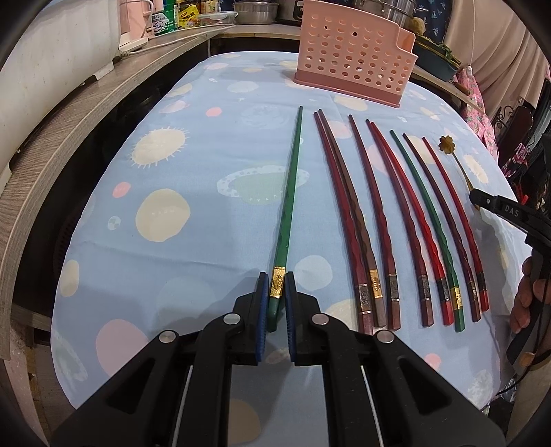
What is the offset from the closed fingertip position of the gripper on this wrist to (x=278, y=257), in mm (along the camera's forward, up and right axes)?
(4, 13, 2)

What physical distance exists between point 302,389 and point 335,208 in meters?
0.129

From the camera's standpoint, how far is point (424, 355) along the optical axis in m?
0.100

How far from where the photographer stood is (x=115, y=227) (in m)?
0.136

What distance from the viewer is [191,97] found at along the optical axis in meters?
0.241

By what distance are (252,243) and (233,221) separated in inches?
0.87

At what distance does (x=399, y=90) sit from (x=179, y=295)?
0.394 meters

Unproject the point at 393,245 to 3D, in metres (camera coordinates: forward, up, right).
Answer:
(0.144, -0.017, 0.090)

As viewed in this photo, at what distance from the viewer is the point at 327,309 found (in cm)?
12.0

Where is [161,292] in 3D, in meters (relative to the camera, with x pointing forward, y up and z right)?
(0.117, -0.045, -0.074)

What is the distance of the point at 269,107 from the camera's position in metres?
0.229

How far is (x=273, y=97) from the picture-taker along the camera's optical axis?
0.243m

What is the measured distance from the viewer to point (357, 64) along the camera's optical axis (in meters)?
0.228

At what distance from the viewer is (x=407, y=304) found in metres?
0.121

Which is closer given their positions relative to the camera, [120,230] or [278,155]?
[120,230]

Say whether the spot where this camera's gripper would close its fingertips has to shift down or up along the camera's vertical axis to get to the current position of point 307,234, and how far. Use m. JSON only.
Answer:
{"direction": "up", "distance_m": 0.027}

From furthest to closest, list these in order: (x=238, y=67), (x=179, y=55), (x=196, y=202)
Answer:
(x=238, y=67) > (x=179, y=55) > (x=196, y=202)

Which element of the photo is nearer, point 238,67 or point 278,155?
point 278,155

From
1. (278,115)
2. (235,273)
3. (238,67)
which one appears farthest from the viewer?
(238,67)

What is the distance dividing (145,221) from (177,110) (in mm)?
165

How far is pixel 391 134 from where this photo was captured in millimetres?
222

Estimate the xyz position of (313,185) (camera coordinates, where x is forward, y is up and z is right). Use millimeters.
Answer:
(168, 30, 30)

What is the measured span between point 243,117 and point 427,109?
37.3 centimetres

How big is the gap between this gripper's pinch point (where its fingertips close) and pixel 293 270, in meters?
0.012

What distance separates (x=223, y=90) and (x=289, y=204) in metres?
0.215

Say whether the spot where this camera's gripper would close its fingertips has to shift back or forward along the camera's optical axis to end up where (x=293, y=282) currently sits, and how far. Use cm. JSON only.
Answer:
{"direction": "back", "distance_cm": 2.3}

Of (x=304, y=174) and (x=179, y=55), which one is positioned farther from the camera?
(x=179, y=55)
